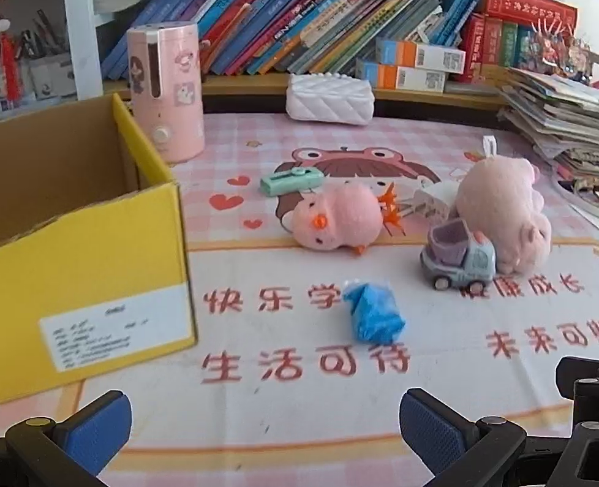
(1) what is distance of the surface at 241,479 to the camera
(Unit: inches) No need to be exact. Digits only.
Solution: 8
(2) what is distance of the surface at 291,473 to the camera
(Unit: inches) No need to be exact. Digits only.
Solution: 9
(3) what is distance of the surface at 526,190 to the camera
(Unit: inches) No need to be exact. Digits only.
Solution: 14
